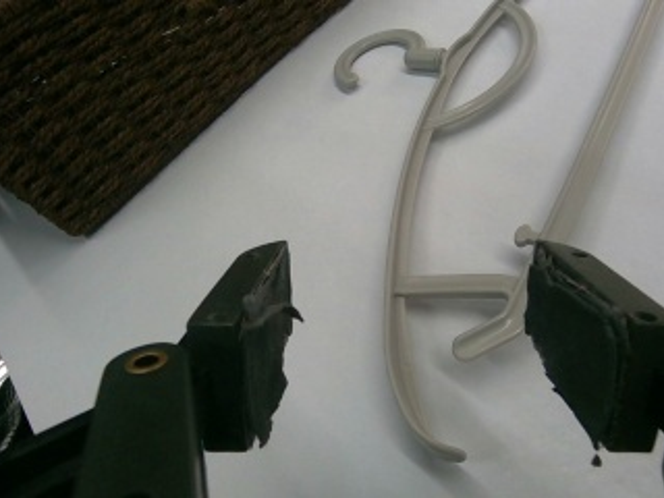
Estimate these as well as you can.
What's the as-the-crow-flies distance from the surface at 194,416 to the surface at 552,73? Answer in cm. ~26.4 centimetres
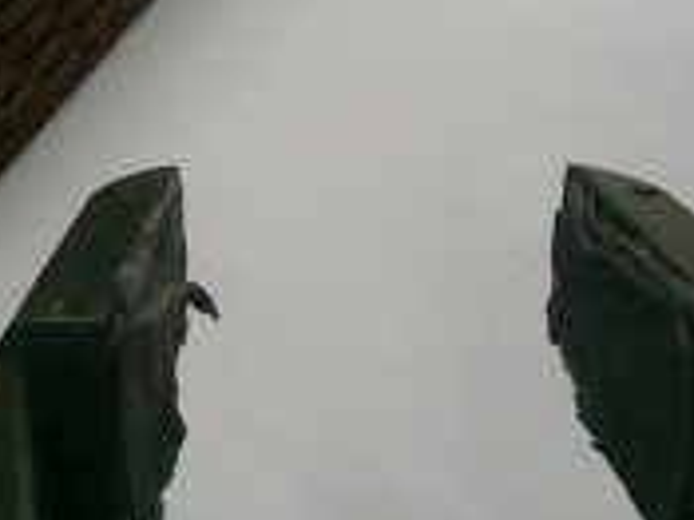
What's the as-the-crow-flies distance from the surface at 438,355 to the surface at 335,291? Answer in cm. ~3.8 centimetres
